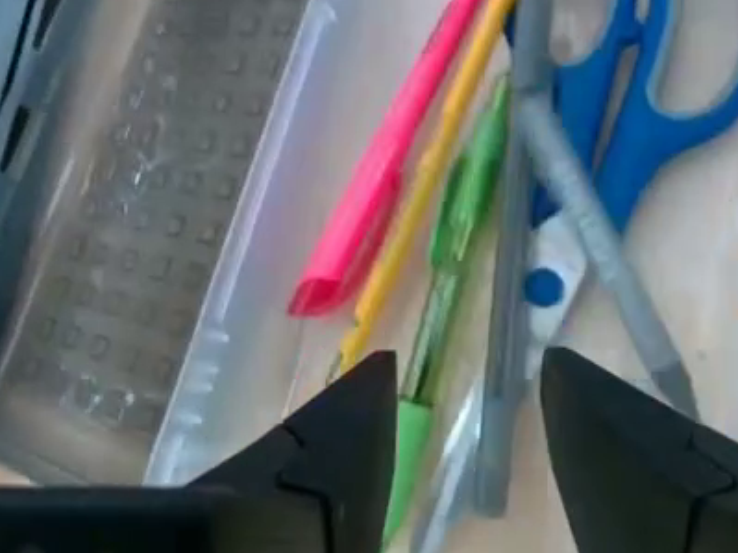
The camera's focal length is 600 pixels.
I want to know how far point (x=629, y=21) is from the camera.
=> 0.156 m
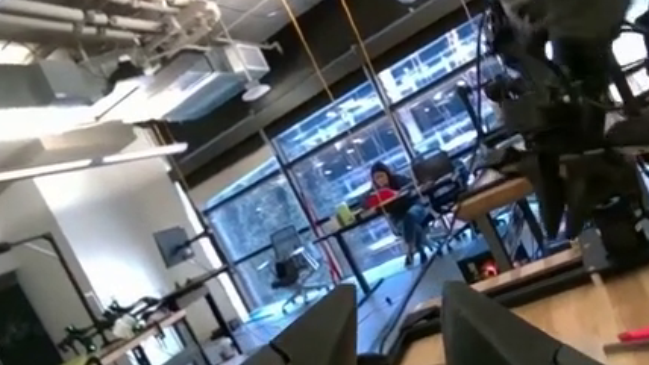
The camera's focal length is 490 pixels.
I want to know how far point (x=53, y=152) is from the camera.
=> 4.685 m
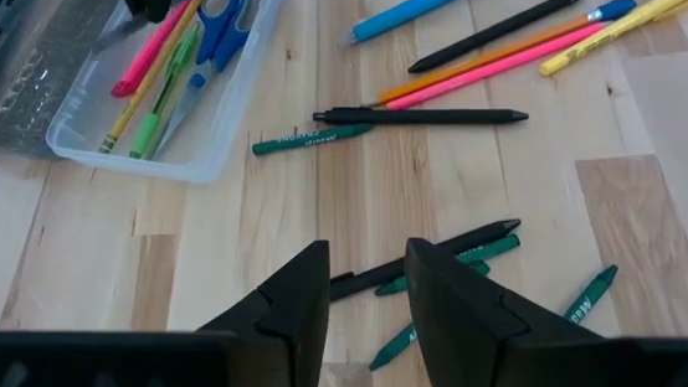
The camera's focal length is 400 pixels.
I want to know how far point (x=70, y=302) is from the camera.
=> 0.271 m
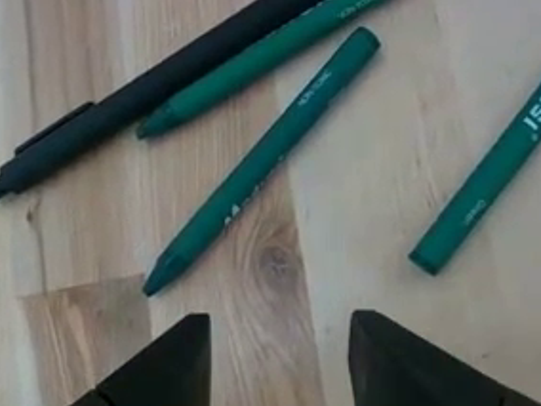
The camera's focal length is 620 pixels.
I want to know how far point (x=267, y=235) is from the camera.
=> 0.160 m
